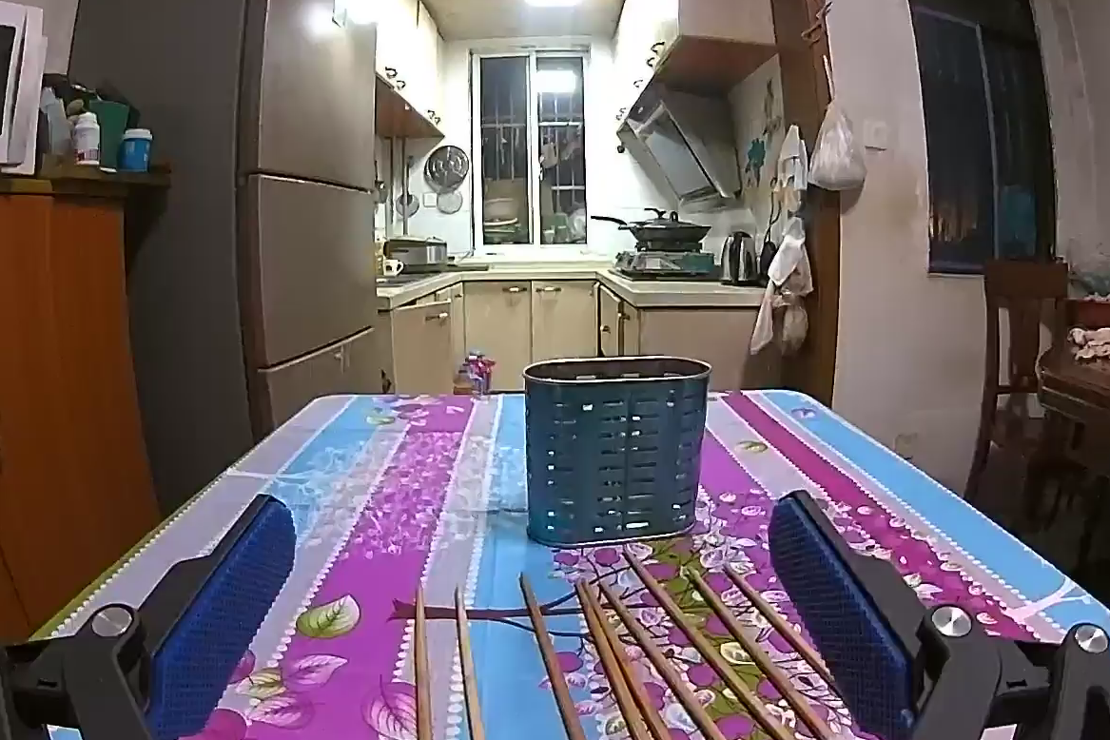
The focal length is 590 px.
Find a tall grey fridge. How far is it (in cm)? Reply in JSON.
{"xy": [210, 9], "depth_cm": 89.7}
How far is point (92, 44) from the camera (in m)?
0.946
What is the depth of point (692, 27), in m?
1.742
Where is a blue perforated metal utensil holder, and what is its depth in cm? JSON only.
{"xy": [617, 426], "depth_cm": 43.8}
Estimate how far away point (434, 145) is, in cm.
364.3
